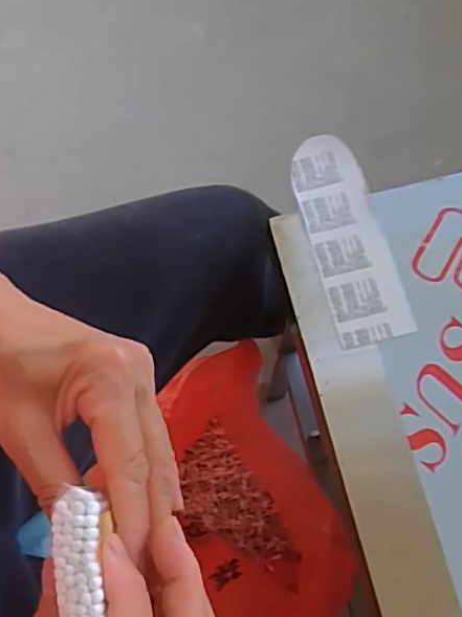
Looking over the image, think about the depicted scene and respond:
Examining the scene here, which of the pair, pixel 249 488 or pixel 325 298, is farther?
pixel 249 488

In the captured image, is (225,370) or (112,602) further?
(225,370)

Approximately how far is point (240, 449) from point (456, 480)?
1.029 ft

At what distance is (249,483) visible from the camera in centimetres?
84.6

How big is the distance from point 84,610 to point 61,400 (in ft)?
0.261

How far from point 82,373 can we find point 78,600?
8.3cm

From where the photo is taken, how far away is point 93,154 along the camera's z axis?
109.1cm

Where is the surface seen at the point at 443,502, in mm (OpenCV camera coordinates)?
(160, 147, 444)

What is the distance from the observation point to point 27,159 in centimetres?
108.7

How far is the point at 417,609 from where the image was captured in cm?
41.2

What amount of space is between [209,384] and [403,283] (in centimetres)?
29.5

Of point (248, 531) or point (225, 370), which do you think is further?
point (248, 531)

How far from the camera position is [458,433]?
1.513 ft

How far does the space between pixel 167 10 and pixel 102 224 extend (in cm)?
80.6

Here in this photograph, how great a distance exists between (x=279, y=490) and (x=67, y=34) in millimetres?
924

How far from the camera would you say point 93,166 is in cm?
109.1

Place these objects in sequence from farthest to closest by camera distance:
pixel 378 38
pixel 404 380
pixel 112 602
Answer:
pixel 378 38, pixel 404 380, pixel 112 602

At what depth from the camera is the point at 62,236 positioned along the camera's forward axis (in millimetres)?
492

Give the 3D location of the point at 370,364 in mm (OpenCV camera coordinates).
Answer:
(109, 47, 480)

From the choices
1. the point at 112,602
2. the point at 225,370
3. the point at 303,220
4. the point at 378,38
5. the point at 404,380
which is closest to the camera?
the point at 112,602

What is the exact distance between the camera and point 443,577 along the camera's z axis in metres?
0.418

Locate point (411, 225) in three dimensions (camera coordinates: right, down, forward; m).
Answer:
(0.147, -0.063, 0.528)

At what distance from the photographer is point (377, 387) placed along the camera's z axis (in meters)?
0.472
